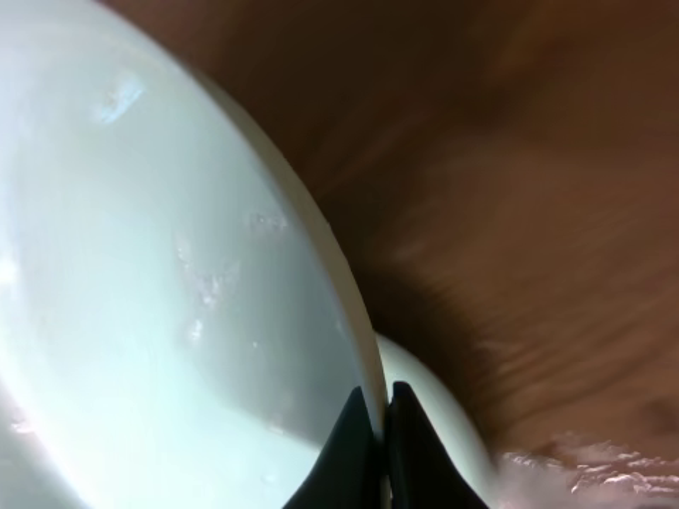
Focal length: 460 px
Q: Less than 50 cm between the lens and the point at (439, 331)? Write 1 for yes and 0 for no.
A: 1
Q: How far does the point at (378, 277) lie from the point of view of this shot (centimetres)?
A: It's 26.1 cm away.
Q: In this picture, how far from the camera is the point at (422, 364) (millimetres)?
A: The camera is 252 mm from the point at (422, 364).
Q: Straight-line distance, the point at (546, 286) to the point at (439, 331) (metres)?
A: Looks like 0.061 m.
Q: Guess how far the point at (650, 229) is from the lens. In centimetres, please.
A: The point at (650, 229) sits about 20.9 cm away.
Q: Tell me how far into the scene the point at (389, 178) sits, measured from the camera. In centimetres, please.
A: The point at (389, 178) sits about 25.8 cm away.
